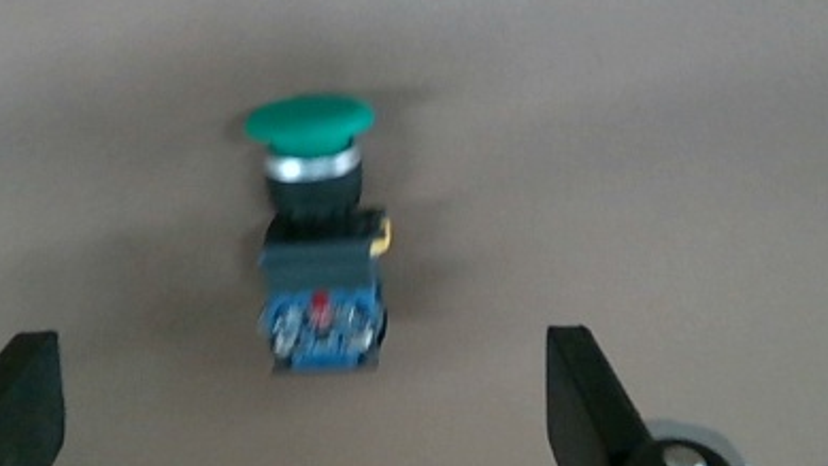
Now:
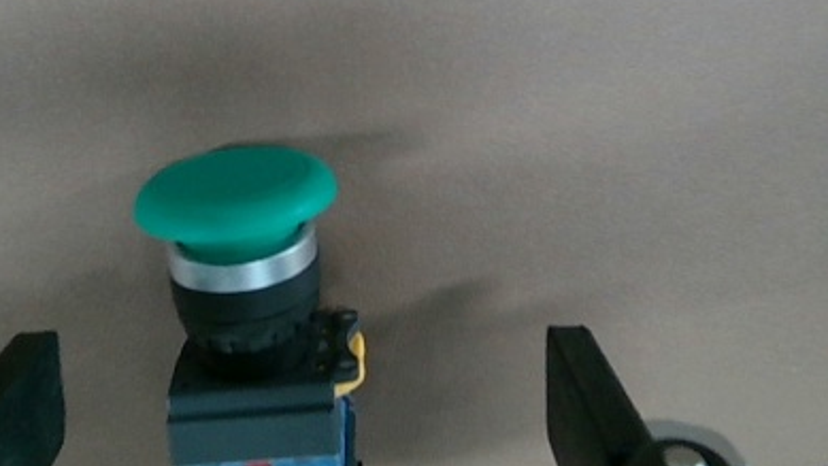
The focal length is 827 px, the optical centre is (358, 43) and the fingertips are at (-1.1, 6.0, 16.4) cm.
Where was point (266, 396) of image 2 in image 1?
[326, 248]
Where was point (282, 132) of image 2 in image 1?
[336, 86]
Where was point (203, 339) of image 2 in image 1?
[285, 211]
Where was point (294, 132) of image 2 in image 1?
[345, 86]
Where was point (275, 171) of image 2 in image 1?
[334, 104]
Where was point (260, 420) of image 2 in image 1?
[322, 264]
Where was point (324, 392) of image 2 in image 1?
[363, 248]
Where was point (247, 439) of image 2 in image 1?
[314, 276]
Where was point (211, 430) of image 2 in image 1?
[291, 270]
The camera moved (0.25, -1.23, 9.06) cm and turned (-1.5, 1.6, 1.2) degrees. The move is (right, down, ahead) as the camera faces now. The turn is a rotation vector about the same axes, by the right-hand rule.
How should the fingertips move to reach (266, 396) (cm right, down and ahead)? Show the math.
Match in image 1: (326, 248)
Lens distortion: small
Without the rotation = (326, 248) rotated by (1.5, -1.6, -1.2) degrees = (307, 226)
Parallax in y = 226 - 396 = -170 px
Pixels from centre = 226 - 43 = 183 px
Depth = (focal length * move down - pixels from centre * move ahead) / parallax = (827 * (-1.23) - 183 * 9.06) / (-170) = (-1017.21 - 1657.98) / (-170) = -2675.19 / (-170) = 15.7 cm
Right of the camera = (x - centre x) * depth / focal length = (266 - 358) * 15.7 / 827 = -1.7 cm
Down from the camera = (y - centre y) * depth / focal length = (396 - 43) * 15.7 / 827 = 6.7 cm
From the fingertips = (right, down, depth) - fingertips = (-1.7, 6.7, 15.7) - (-1.1, 6.0, 16.4) = (-0.6, 0.7, -0.7) cm
Between the fingers? yes
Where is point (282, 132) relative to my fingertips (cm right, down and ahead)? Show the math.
Match in image 1: (336, 86)
Lens distortion: small
Without the rotation = (336, 86) rotated by (1.5, -1.6, -1.2) degrees = (314, 65)
Parallax in y = 65 - 132 = -67 px
Pixels from centre = 65 - 43 = 22 px
Depth = (focal length * move down - pixels from centre * move ahead) / parallax = (827 * (-1.23) - 22 * 9.06) / (-67) = (-1017.21 - 199.32) / (-67) = -1216.53 / (-67) = 18.2 cm
Right of the camera = (x - centre x) * depth / focal length = (282 - 358) * 18.2 / 827 = -1.7 cm
Down from the camera = (y - centre y) * depth / focal length = (132 - 43) * 18.2 / 827 = 2.0 cm
From the fingertips = (right, down, depth) - fingertips = (-1.7, 2.0, 18.2) - (-1.1, 6.0, 16.4) = (-0.6, -4.0, 1.8) cm
Between the fingers? no
